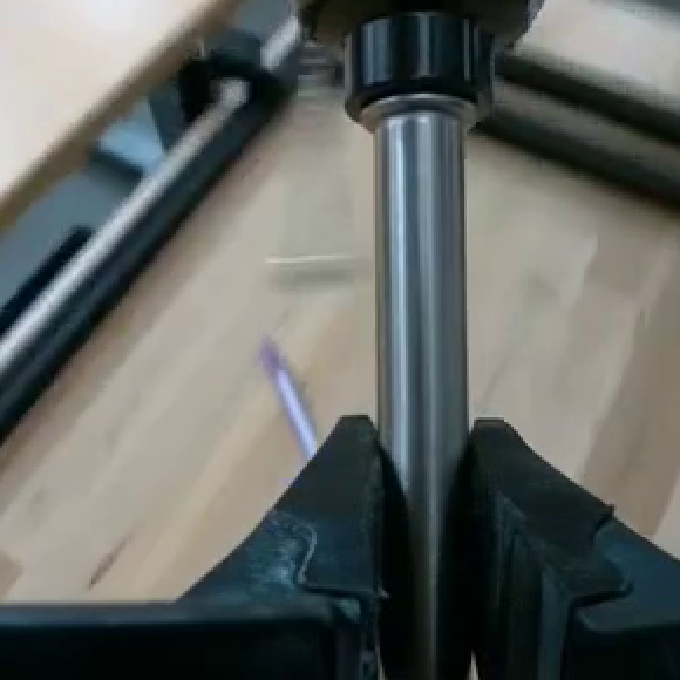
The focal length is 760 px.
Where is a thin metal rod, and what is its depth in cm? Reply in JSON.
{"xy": [418, 123], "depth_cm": 9.8}
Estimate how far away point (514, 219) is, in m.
0.475
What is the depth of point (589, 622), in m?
0.058
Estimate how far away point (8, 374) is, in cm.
41.7
